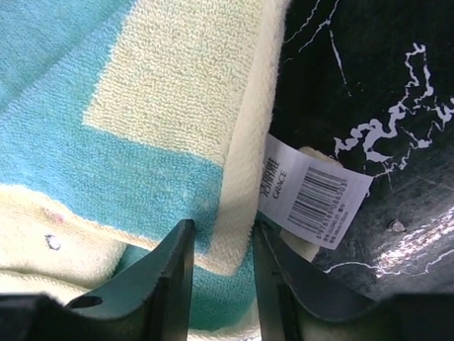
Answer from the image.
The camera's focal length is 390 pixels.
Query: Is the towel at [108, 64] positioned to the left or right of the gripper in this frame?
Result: left
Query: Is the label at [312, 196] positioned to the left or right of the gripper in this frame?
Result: right
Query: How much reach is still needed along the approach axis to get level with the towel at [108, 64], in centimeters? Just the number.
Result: 3.4
